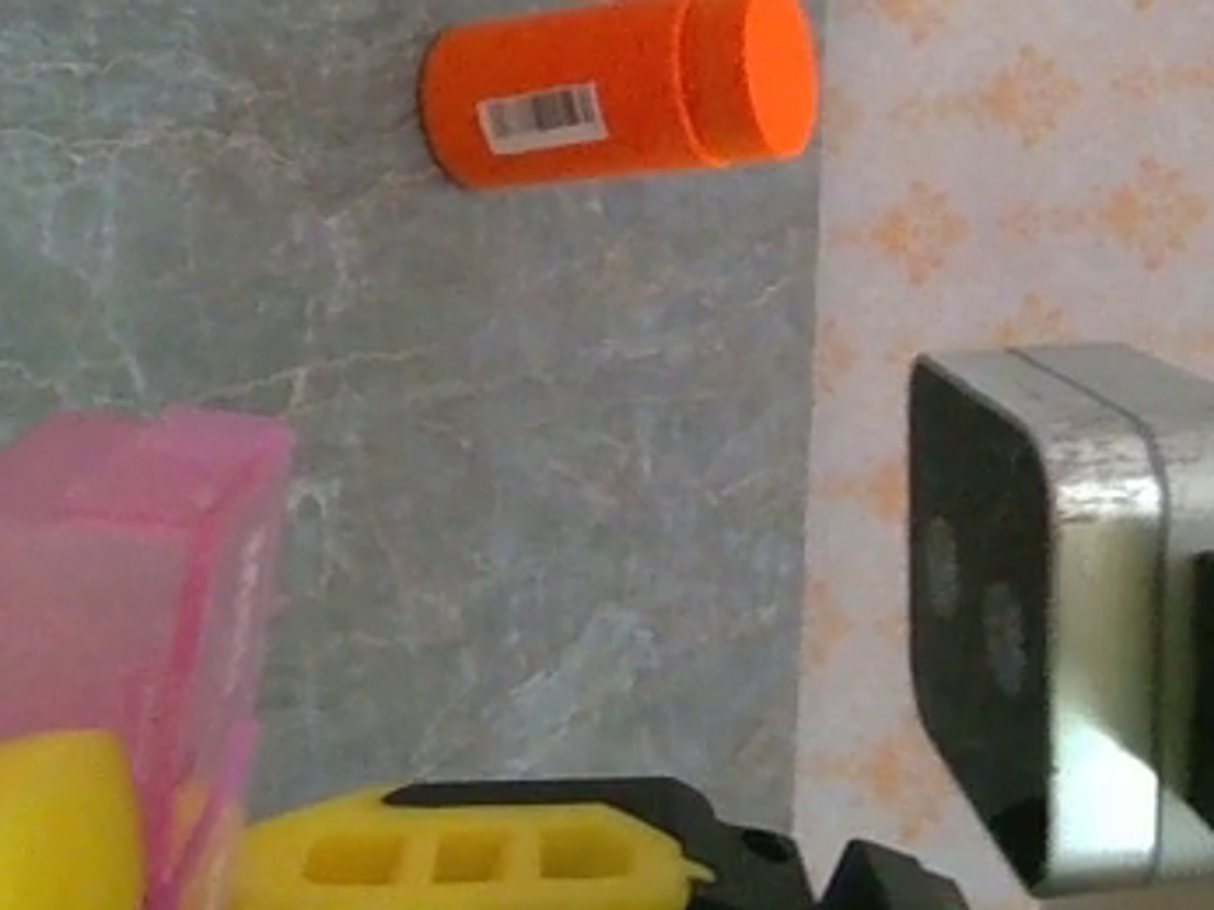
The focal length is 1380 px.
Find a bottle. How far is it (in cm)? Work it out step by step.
Location: (617, 89)
Edges: (420, 119), (815, 63)
Size in pixels = √((815 - 420)² + (119 - 63)²) = 399 px
Real size ≈ 11.9 cm
Depth = focal length × real size / size in pixels = 1380 × 11.9 / 399 = 41.2 cm
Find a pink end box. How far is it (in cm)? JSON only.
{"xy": [99, 596], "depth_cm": 9.3}
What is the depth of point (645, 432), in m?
0.531
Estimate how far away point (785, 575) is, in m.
0.644
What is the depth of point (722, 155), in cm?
38.8
